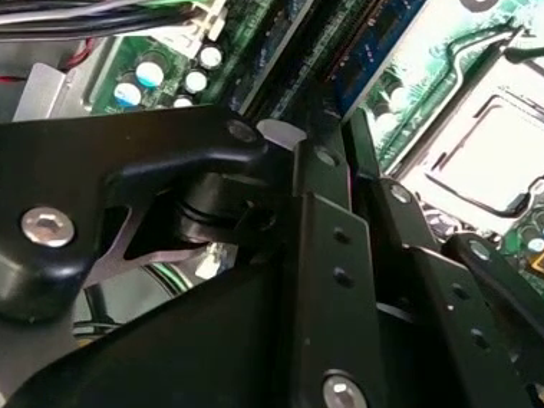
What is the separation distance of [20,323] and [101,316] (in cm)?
17.7

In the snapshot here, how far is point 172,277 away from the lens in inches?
8.30

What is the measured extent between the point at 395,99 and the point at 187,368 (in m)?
0.123

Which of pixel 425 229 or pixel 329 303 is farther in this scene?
pixel 425 229

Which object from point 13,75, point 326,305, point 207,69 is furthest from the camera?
point 13,75

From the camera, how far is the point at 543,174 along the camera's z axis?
0.181m

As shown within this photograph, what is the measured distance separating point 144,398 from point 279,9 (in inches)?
4.45

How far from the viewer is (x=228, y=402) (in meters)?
0.067

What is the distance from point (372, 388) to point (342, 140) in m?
0.086

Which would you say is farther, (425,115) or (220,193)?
(425,115)

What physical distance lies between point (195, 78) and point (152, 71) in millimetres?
13

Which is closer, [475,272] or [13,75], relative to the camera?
[475,272]

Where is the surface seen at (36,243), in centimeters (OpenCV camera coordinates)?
(-2.9, 0.5, 7.0)

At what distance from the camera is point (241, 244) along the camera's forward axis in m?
0.110

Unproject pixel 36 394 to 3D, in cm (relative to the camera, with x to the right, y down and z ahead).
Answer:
(-2.4, 1.9, 6.0)

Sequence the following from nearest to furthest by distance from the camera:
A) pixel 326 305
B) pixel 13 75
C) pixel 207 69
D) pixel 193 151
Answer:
pixel 326 305 < pixel 193 151 < pixel 207 69 < pixel 13 75

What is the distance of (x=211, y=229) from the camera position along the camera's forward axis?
110 mm

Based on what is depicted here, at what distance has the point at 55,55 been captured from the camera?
0.584 ft

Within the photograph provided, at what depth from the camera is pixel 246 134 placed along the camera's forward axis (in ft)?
0.374

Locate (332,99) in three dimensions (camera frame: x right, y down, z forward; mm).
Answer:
(17, -29, 155)

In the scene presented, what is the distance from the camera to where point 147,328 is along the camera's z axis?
7.2 centimetres

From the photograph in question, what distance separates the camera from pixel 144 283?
229mm
